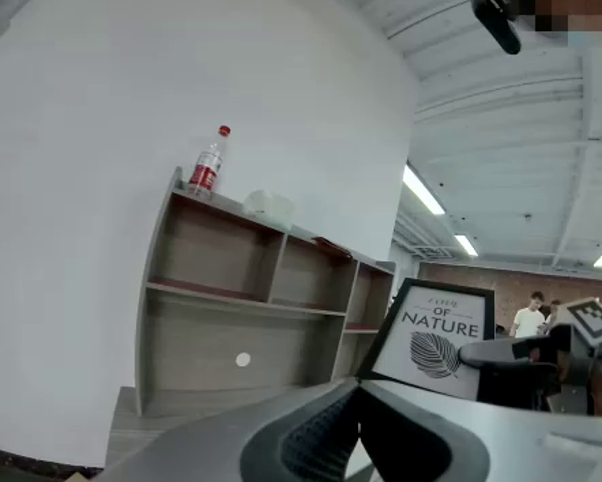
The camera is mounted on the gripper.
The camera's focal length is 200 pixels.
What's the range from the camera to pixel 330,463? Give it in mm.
Roughly 59 mm.
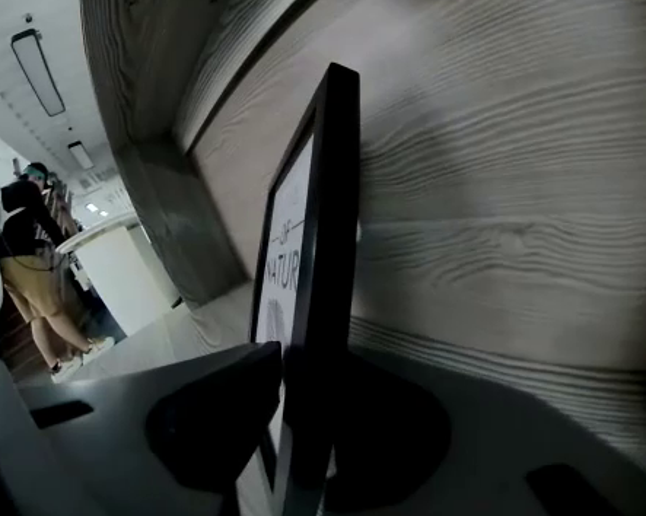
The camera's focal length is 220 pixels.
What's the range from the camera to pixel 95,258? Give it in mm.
Roughly 729 mm.
